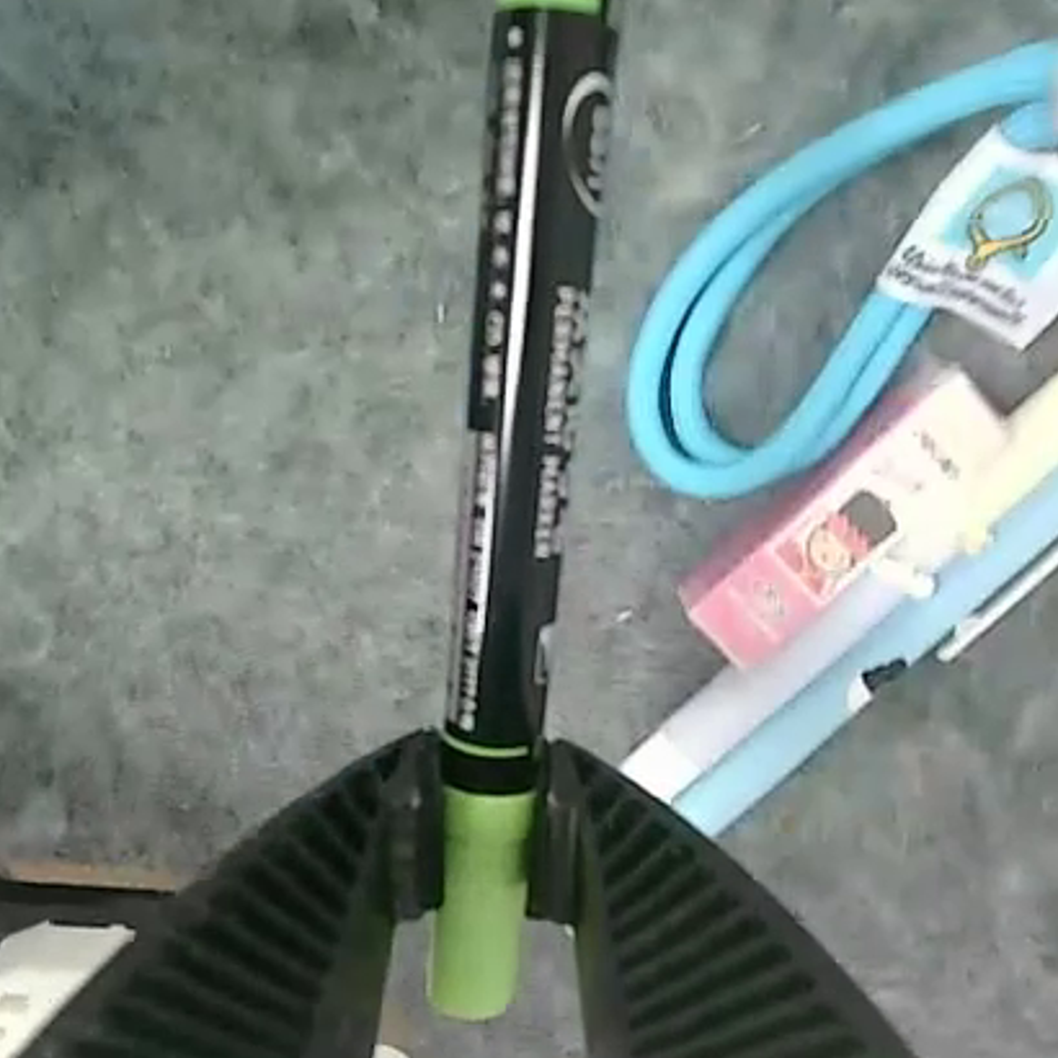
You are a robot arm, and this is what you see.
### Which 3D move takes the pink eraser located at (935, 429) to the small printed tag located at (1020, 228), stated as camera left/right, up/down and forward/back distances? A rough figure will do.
13 millimetres right, then 32 millimetres up, then 1 millimetre back

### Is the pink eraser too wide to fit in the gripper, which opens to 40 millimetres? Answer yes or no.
no

